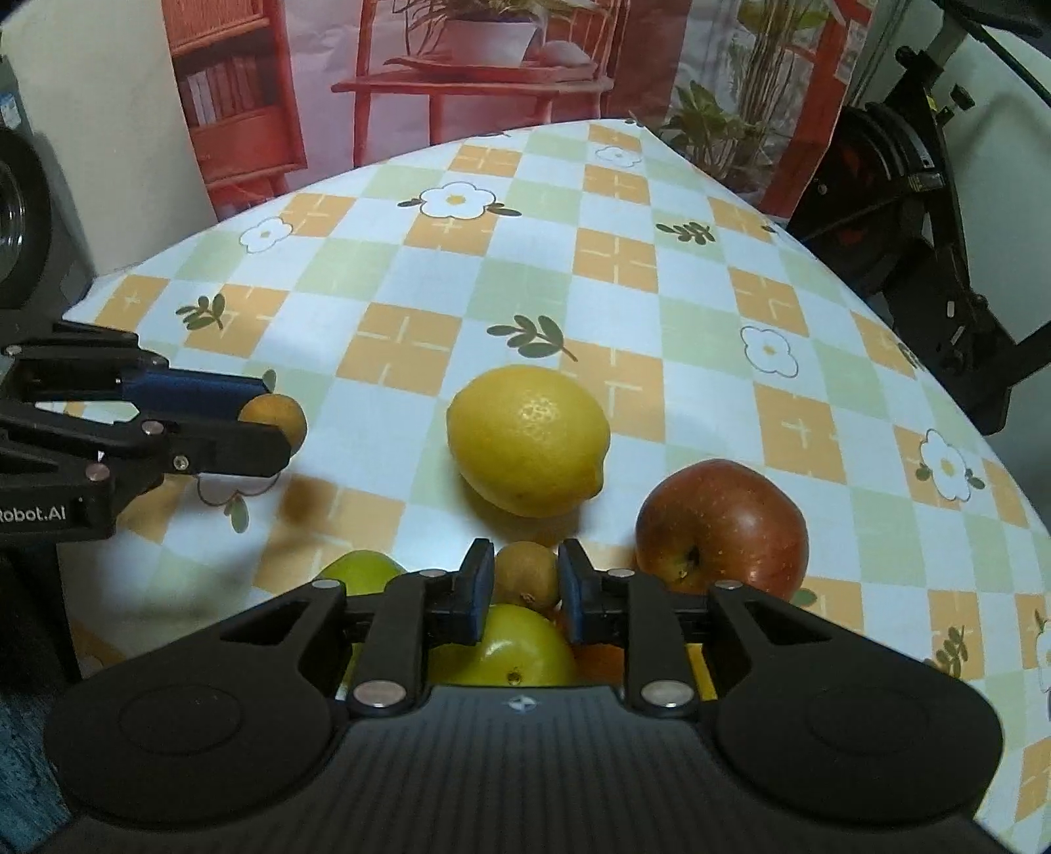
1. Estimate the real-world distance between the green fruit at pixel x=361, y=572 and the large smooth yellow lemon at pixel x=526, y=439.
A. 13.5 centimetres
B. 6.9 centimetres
B
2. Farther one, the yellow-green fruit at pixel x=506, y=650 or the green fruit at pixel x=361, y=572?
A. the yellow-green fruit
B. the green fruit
B
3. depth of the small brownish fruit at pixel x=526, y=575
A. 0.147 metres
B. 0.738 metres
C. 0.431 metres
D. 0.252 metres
A
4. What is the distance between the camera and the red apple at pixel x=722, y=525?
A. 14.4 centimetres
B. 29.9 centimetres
A
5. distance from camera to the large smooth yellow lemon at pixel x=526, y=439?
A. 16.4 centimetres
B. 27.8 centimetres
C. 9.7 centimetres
A
